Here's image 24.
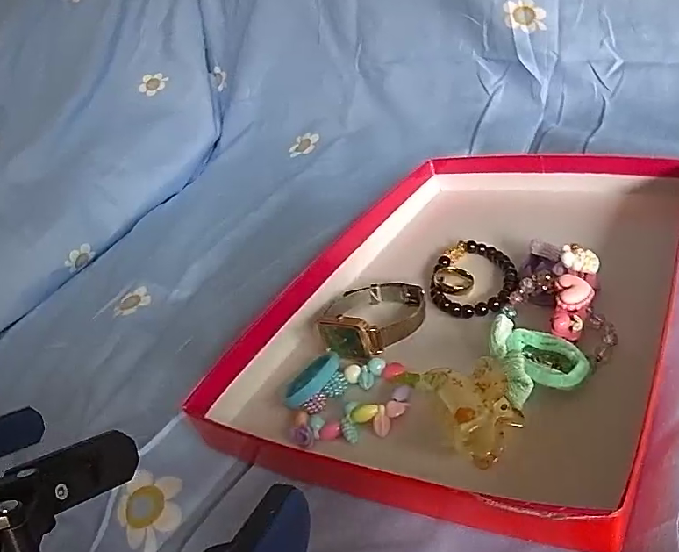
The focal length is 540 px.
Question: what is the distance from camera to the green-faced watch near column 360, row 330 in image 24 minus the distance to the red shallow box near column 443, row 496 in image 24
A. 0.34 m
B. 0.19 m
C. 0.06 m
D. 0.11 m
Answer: D.

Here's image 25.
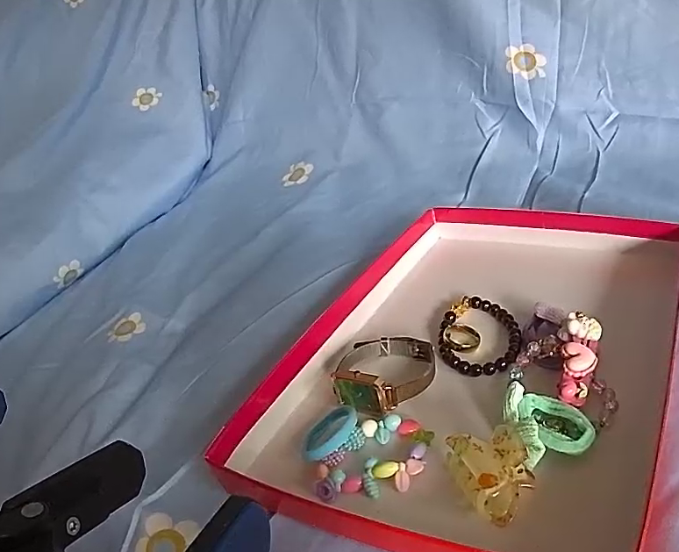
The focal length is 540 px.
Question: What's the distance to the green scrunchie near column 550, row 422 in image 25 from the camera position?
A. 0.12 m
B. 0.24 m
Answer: B.

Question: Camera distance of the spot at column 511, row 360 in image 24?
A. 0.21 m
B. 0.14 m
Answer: A.

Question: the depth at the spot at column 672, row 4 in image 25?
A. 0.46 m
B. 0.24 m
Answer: A.

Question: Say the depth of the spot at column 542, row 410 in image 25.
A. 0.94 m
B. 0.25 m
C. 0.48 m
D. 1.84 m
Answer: B.

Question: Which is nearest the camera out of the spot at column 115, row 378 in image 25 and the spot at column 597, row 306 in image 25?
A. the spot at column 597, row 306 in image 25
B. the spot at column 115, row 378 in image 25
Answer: A.

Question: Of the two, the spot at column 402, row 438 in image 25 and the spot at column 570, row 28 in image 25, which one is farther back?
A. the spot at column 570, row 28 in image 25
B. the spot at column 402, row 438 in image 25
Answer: A.

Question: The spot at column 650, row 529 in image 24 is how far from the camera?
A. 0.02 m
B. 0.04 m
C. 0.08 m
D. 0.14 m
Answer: D.

